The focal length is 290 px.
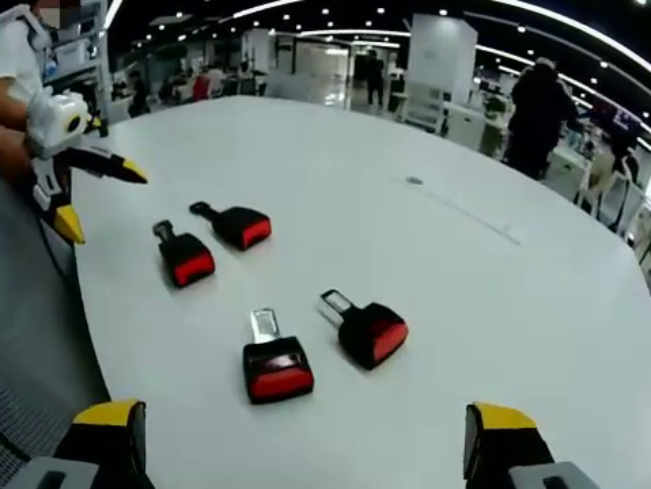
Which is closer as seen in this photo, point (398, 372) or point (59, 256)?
point (398, 372)

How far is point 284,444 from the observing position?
0.570 ft

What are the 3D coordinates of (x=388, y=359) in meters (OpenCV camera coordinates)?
(0.059, 0.104, 0.246)

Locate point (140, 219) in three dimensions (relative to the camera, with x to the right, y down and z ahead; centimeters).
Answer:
(-29.9, -4.7, 40.2)

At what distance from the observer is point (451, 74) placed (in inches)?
156.72

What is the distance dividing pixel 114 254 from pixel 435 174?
0.691m

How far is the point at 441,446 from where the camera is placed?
17.8 cm

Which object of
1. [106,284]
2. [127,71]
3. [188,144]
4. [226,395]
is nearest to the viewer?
[226,395]

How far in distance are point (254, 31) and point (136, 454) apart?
622.1 cm

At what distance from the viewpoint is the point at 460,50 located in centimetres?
370.4

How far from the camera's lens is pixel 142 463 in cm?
6.4

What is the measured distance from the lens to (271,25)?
468.2 centimetres

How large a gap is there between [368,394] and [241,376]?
0.109m

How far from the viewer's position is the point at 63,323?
0.718ft

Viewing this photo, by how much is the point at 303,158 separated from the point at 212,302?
0.467m

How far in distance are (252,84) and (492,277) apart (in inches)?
197.21

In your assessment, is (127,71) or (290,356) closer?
(290,356)

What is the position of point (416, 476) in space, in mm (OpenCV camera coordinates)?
(75, 170, 157)

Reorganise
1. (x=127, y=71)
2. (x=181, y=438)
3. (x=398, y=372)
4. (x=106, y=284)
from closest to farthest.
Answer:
(x=181, y=438) → (x=398, y=372) → (x=106, y=284) → (x=127, y=71)

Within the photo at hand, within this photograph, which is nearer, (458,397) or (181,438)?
(181,438)

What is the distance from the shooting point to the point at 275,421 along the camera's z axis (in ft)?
0.618

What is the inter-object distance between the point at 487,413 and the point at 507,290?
32.4 centimetres

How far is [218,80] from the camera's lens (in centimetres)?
408.4
